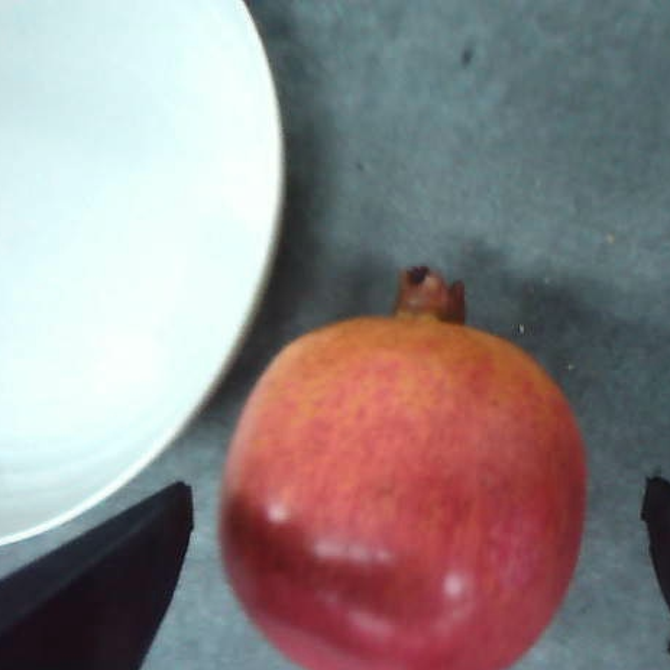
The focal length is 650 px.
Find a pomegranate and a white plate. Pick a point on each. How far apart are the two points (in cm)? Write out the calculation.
Pomegranate: pixel (404, 473), depth: about 10.8 cm
White plate: pixel (115, 138), depth: about 20.6 cm
Difference in the image plane: about 12.6 cm
Depth difference = 20.6 - 10.8 = 9.8 cm
Total distance = sqrt(difference in the image plane^2 + depth difference^2) = sqrt(12.6^2 + 9.8^2) = 16.0 cm
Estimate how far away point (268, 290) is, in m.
0.19
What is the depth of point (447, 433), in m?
0.11
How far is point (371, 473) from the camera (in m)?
0.11
